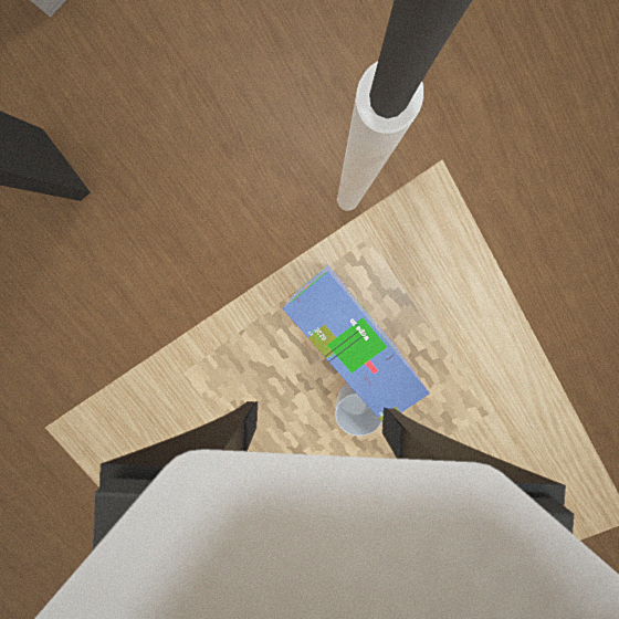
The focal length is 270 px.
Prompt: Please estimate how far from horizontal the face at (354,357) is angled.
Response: 0°

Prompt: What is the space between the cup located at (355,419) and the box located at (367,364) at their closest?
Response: 9 mm

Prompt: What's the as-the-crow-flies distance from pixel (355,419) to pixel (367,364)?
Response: 198 mm

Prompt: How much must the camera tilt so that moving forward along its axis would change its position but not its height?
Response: 77°

